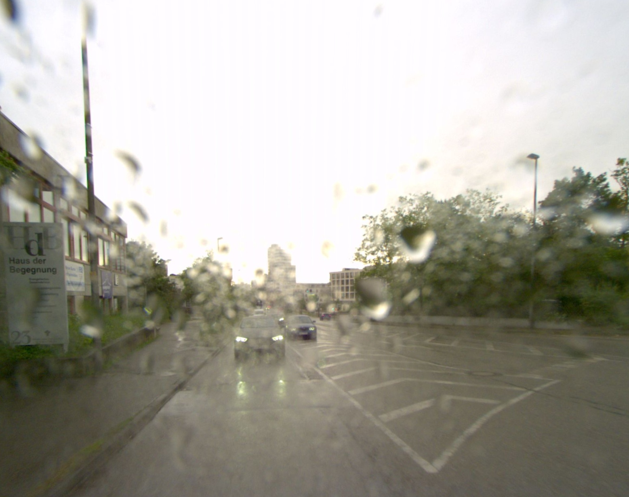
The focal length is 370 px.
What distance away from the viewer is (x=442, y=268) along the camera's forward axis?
34.3 meters

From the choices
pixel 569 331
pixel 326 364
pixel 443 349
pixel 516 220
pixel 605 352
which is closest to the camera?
pixel 326 364

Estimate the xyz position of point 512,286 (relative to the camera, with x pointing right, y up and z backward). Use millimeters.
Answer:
(13106, -2739, -26020)

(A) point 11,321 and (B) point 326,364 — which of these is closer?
(A) point 11,321

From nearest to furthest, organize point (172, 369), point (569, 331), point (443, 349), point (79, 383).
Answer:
point (79, 383) < point (172, 369) < point (443, 349) < point (569, 331)

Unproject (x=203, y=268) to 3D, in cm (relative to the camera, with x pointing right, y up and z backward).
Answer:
(-2318, -426, -7498)

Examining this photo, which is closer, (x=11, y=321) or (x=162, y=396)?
(x=162, y=396)

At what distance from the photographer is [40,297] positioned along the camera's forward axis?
836 cm

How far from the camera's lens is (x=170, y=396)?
6747 mm

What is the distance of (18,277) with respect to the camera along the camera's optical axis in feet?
26.9

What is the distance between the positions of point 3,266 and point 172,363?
5369mm

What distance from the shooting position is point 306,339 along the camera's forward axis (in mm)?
21435

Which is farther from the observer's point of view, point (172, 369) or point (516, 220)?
point (516, 220)

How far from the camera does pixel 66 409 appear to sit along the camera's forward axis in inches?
219

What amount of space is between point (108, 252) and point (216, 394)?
651 inches

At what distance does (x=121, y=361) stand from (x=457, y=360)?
422 inches

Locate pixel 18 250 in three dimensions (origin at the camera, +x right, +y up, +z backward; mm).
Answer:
(-7137, -29, -8362)

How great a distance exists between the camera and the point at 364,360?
1186 centimetres

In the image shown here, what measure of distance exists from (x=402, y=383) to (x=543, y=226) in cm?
2416

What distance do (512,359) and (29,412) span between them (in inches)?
484

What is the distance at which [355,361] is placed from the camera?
11650mm

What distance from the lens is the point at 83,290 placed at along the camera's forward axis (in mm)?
15472

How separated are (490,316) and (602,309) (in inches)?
391
